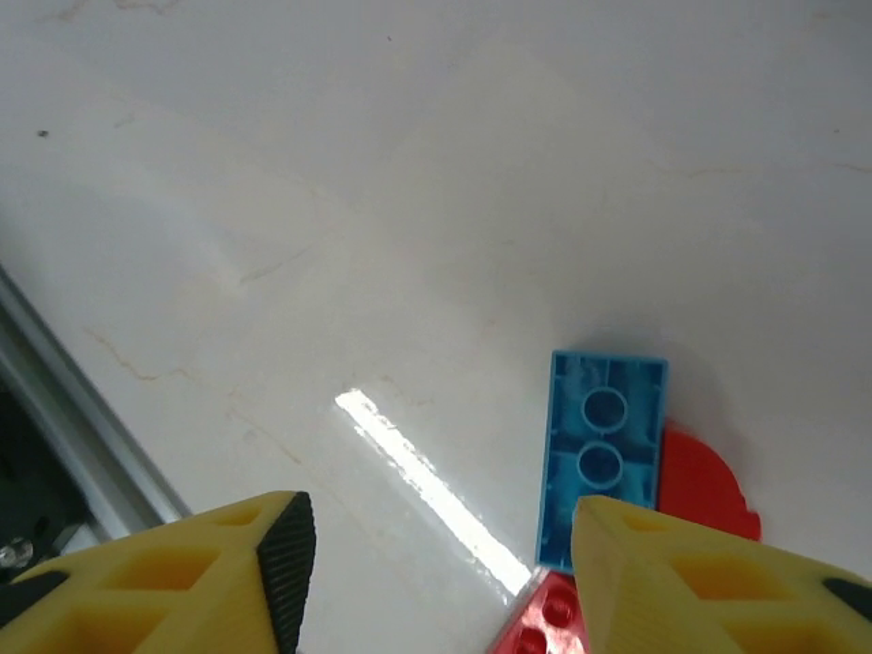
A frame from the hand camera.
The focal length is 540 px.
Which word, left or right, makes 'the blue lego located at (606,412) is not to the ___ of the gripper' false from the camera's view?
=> right
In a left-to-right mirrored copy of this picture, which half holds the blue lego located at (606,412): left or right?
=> left
